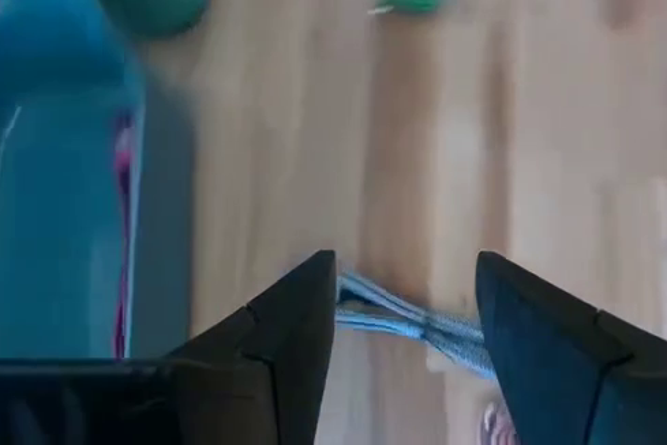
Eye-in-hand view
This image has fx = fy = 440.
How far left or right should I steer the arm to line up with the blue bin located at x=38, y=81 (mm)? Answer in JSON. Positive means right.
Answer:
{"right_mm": -234}
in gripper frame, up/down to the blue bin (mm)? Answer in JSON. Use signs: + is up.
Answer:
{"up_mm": 32}
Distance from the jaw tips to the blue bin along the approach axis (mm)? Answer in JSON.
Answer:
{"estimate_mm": 210}
